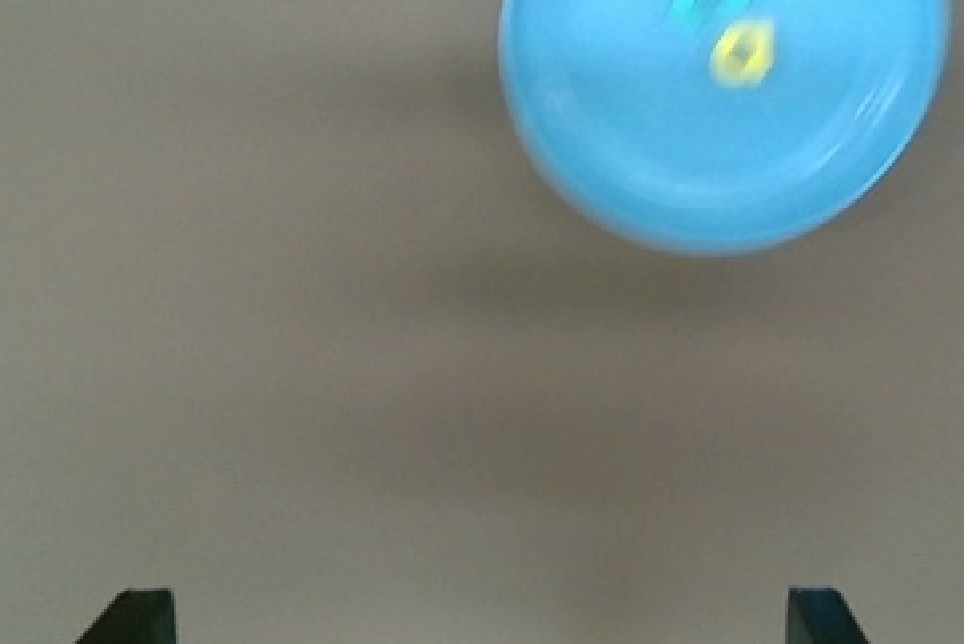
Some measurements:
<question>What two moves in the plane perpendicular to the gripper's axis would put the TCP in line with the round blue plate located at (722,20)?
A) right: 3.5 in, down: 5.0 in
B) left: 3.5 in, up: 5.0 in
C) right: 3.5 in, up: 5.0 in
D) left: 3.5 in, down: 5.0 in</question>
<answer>C</answer>
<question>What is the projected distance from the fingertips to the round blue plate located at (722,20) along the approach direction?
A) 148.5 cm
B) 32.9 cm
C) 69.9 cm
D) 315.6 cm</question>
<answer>B</answer>
